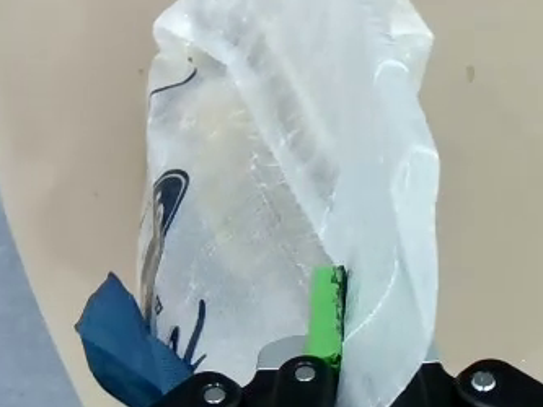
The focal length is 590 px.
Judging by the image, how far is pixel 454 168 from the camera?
0.467 m

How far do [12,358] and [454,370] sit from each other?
1324 mm

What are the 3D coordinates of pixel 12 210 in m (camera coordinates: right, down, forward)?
(-0.203, 0.009, 0.434)

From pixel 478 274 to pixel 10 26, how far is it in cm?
43.6

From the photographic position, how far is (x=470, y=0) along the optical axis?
1.383 ft

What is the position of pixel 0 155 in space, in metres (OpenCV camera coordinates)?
(-0.207, -0.032, 0.418)

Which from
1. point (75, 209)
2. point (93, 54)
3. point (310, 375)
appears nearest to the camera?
point (310, 375)

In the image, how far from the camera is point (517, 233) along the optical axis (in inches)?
19.57

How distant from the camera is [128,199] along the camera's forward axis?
0.441m

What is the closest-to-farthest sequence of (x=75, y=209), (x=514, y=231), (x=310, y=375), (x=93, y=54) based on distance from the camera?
(x=310, y=375), (x=93, y=54), (x=75, y=209), (x=514, y=231)

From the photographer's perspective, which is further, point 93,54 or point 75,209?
point 75,209

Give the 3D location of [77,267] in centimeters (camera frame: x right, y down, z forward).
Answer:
(-15.5, 5.3, 45.5)

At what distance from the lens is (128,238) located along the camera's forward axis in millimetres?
451

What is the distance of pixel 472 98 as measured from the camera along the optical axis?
17.68 inches

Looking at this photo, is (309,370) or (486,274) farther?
(486,274)

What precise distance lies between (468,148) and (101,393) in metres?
0.380

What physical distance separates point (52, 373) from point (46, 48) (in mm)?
1328

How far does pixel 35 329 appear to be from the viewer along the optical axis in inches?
57.50

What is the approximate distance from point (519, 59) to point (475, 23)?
52 mm

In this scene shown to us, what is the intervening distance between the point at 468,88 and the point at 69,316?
375 mm

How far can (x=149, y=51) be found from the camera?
407 mm

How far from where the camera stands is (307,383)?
0.104 metres

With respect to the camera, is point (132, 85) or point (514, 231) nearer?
point (132, 85)
